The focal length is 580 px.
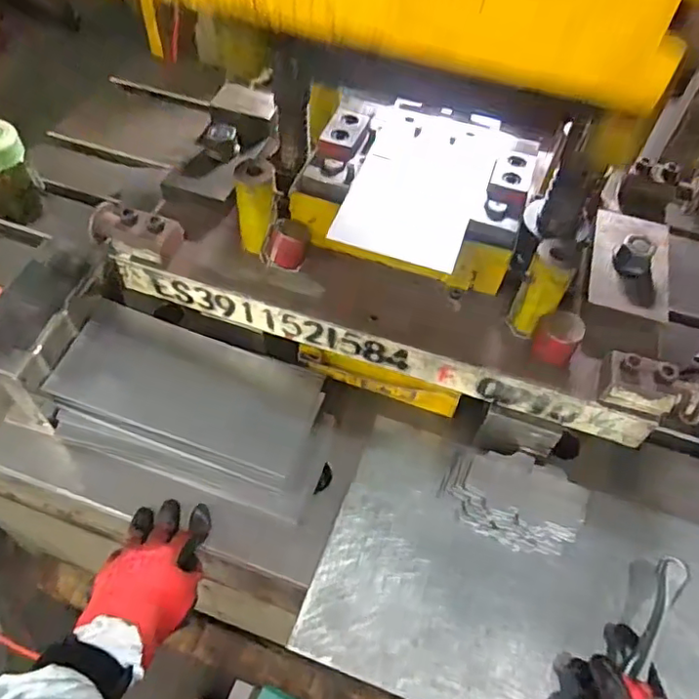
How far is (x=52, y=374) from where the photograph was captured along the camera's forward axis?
58.4cm

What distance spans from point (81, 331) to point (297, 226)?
0.834ft

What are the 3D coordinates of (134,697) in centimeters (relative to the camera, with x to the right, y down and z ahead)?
(-46.3, 74.8, 124.5)

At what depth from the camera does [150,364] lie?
25.11 inches

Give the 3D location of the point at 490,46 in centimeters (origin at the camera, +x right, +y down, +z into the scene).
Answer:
(5.2, -11.2, 21.4)

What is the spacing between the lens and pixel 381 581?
56.9 centimetres

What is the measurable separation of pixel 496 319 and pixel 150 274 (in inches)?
14.69

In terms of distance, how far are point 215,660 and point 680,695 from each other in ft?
3.044

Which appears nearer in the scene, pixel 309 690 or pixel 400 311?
pixel 400 311

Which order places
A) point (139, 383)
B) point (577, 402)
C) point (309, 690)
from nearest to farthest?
point (577, 402) < point (139, 383) < point (309, 690)

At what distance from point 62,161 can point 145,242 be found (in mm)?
358

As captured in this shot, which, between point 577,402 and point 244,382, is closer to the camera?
point 577,402

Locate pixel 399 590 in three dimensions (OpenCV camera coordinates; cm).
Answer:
(4.9, 23.4, 56.5)

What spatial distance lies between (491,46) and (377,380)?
464mm

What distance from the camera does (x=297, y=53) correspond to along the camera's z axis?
2.037 ft

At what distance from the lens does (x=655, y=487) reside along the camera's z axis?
2.152 feet

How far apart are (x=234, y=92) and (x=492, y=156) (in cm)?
34.0

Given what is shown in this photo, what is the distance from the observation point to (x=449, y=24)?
211 mm

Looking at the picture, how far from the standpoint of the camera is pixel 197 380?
0.648 meters

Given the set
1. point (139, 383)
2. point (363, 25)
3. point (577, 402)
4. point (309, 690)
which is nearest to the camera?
point (363, 25)

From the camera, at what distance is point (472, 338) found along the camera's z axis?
59.2 centimetres

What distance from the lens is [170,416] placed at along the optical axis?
62.7 cm

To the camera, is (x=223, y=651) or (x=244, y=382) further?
(x=223, y=651)
